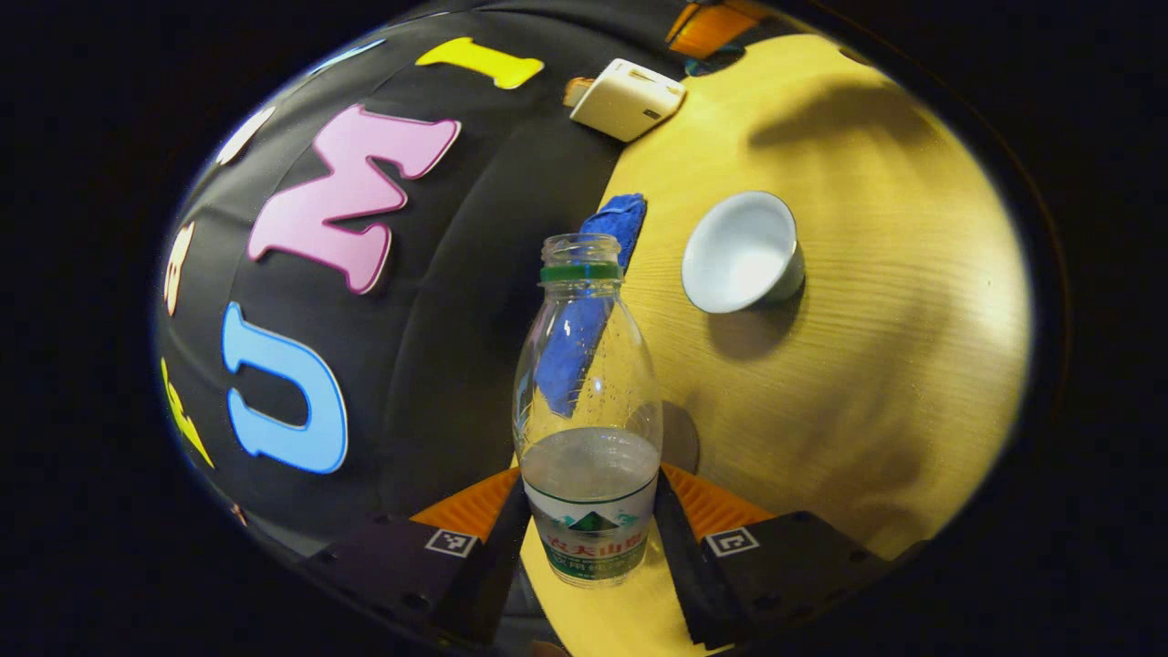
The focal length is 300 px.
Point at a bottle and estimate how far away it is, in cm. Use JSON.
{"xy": [586, 421], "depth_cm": 8.7}
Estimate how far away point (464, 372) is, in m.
0.41
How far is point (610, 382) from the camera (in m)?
0.09
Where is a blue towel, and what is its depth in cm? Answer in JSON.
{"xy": [561, 368], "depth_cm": 8.7}
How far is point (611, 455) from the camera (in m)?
0.09
